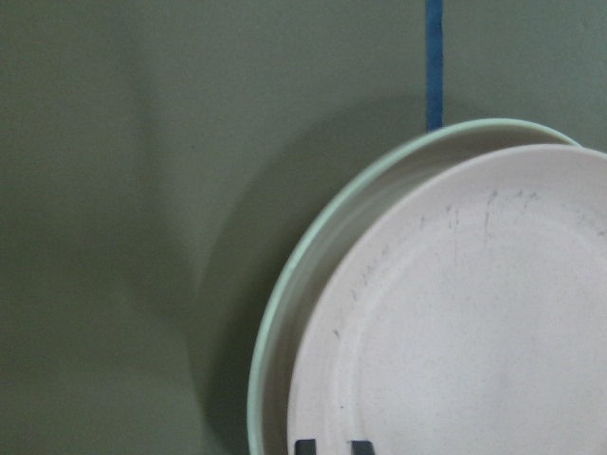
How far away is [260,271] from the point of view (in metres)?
0.184

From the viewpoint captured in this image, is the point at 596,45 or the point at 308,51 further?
the point at 596,45

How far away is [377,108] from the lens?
19.5 centimetres

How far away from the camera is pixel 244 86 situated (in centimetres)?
17.2

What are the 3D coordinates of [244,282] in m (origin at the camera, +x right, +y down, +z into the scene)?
(-0.025, 0.022, 0.182)

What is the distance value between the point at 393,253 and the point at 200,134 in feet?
0.302

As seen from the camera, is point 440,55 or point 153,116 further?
point 440,55

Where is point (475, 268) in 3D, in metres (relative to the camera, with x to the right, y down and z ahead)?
(0.080, 0.018, 0.205)

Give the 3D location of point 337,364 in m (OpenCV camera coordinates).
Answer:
(0.014, 0.057, 0.186)

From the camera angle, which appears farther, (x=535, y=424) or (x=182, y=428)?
(x=535, y=424)

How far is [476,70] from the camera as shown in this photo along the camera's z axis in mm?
213

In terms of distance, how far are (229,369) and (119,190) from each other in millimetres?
85

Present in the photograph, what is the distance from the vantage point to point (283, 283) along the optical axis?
0.183 meters

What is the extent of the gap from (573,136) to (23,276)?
0.271 meters

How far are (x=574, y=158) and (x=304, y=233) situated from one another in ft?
0.403

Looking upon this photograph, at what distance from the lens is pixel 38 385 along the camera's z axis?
15.8 cm

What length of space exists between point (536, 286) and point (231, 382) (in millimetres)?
153

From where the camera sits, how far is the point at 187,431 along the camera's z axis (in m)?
0.182

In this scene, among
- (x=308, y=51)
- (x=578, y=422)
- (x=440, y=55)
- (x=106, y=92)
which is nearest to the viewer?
(x=106, y=92)

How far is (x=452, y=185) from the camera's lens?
18.3cm

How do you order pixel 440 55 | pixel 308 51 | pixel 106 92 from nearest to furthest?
1. pixel 106 92
2. pixel 308 51
3. pixel 440 55

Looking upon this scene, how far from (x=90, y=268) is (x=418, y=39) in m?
0.168

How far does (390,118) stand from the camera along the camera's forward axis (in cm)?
19.8
